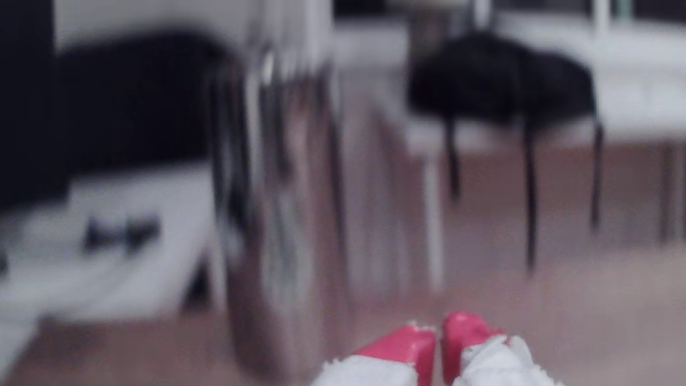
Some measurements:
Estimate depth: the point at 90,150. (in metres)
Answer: 0.962 metres.
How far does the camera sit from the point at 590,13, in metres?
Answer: 1.500 metres.
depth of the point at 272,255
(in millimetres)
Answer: 338 millimetres.
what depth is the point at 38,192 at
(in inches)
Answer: 21.6 inches.
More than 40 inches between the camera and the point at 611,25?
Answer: Yes.
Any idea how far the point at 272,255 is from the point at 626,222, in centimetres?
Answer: 147.2 centimetres.
